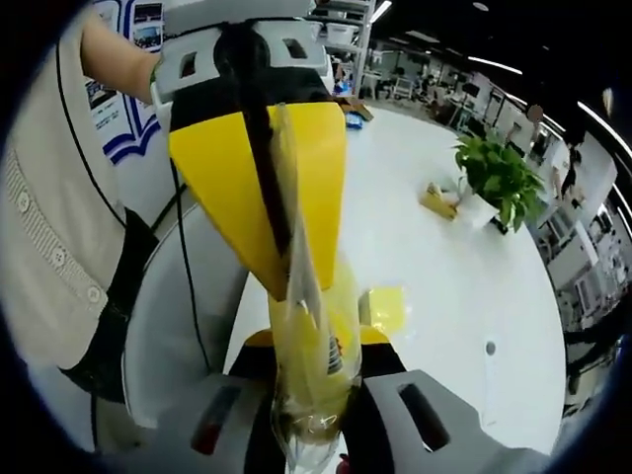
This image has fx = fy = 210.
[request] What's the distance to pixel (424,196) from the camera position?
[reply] 61.9 cm
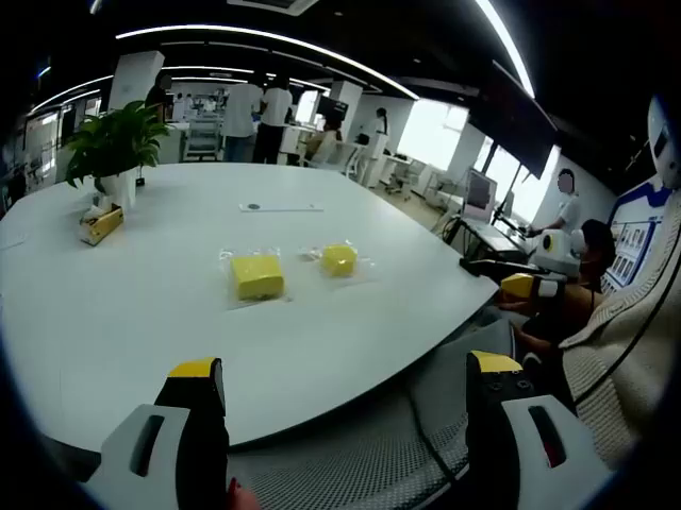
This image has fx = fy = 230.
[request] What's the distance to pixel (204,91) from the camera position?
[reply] 379.2 cm
